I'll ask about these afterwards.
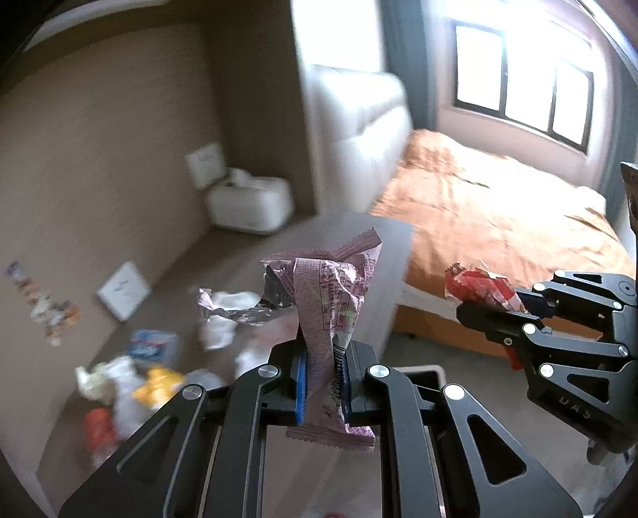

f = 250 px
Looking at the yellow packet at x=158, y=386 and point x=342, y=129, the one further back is point x=342, y=129.
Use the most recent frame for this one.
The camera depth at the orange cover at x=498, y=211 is 96.3 cm.
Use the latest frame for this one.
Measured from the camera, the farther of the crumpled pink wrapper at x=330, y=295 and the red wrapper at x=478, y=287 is the red wrapper.
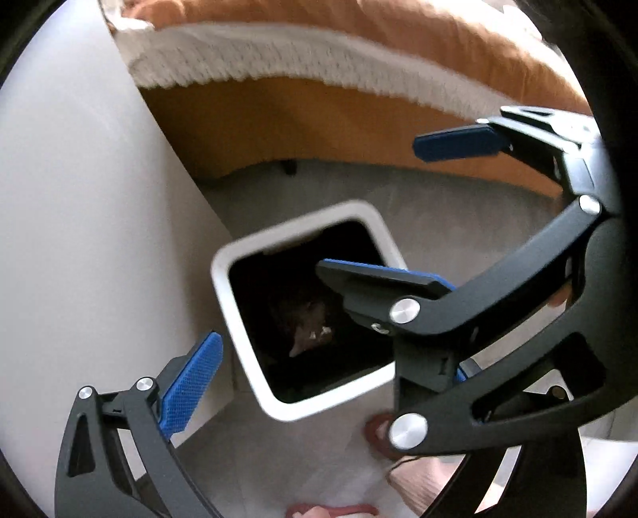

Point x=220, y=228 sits 40.6 cm from the camera.
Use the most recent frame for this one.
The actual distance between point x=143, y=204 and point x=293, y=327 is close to 34.8 cm.
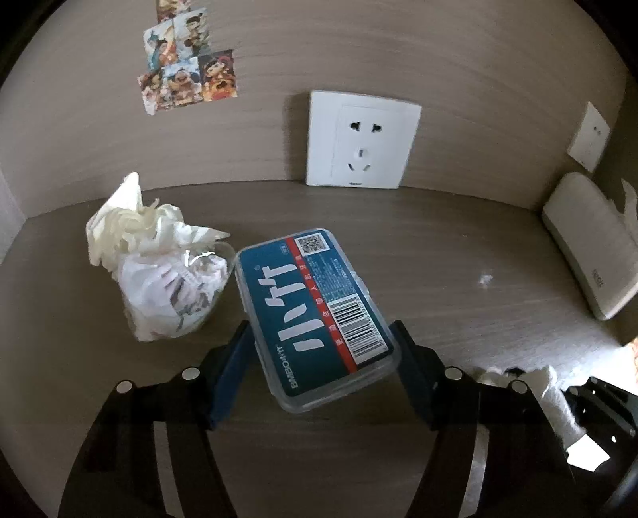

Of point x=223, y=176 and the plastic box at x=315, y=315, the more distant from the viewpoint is point x=223, y=176.
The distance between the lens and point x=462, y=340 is 12.8 cm.
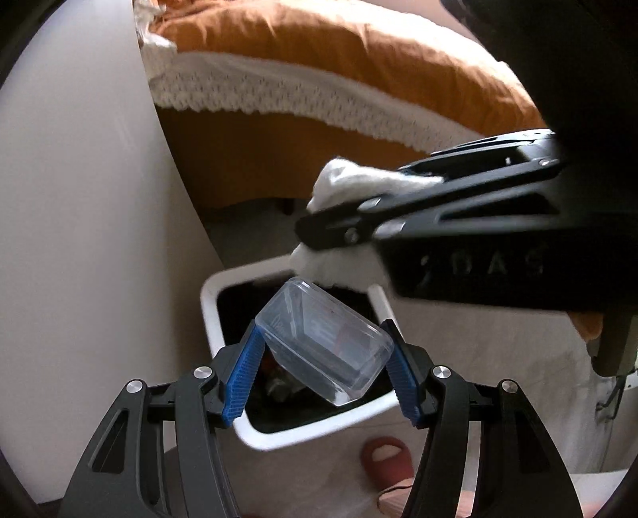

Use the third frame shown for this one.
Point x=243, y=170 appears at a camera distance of 20.0 cm.
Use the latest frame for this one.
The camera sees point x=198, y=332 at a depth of 34.2 cm.
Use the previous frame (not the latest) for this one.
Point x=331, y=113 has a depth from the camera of 15.3 cm.
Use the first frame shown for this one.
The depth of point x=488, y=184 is 116.2 cm.
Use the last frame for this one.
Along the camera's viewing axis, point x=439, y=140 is 32.2 cm out.
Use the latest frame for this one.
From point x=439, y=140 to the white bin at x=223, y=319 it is 40.5 cm.
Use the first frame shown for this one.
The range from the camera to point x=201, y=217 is 49.9 cm.
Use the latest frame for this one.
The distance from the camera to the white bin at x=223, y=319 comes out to 26.6 cm.
